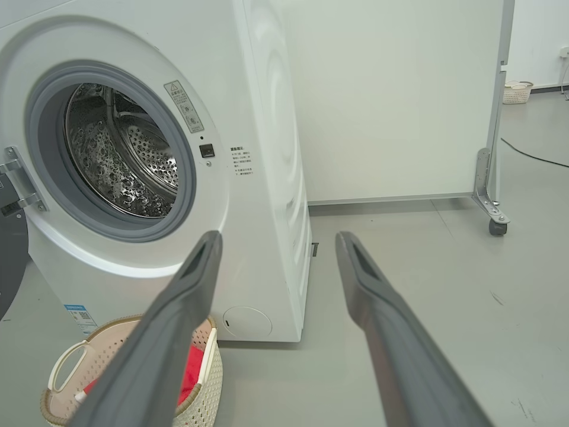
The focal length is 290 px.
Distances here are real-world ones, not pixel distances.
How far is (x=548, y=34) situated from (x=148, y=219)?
321.9 cm

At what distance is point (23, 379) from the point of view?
649 millimetres

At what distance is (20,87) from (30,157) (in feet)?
0.414

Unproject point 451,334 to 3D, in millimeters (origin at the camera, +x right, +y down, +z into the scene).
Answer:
(359, 260, 636)

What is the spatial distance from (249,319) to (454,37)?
0.905 m

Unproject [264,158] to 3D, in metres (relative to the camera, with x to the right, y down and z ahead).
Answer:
(-0.030, -0.084, 0.441)

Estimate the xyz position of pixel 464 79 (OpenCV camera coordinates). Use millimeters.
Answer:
(518, -387, 848)

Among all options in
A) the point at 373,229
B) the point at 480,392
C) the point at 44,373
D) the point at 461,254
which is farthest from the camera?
the point at 373,229

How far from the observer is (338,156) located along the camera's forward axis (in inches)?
40.58

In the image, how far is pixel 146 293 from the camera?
605 mm

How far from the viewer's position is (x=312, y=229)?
1.103m

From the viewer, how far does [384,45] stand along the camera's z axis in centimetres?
83.3

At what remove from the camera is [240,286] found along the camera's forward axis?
0.566 meters

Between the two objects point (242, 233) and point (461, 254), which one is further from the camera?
point (461, 254)

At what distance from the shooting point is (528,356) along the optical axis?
1.863ft

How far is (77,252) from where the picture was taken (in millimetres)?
585

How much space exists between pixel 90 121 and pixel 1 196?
25.1 centimetres

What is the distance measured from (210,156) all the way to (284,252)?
213 millimetres

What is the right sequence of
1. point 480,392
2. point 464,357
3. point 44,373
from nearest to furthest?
point 480,392 < point 464,357 < point 44,373

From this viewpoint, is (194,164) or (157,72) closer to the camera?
(157,72)

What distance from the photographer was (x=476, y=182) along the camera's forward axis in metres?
1.001

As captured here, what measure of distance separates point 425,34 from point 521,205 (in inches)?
26.94

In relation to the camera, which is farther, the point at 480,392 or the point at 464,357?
the point at 464,357
